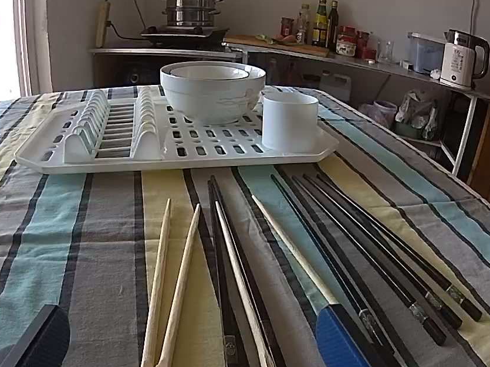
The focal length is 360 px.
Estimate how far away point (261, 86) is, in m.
0.484
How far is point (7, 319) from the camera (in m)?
0.201
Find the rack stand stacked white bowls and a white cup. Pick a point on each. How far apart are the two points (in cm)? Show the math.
Rack stand stacked white bowls: at (213, 90), depth ≈ 45.1 cm
White cup: at (290, 121), depth ≈ 39.4 cm
Gap in the image plane ≈ 10.1 cm
Depth gap = 45.1 - 39.4 = 5.7 cm
Total distance = sqrt(gap in the image plane^2 + depth gap^2) = sqrt(10.1^2 + 5.7^2) = 11.6 cm
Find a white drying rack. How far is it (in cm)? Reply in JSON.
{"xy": [173, 145], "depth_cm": 43.2}
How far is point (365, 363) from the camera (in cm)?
7.8
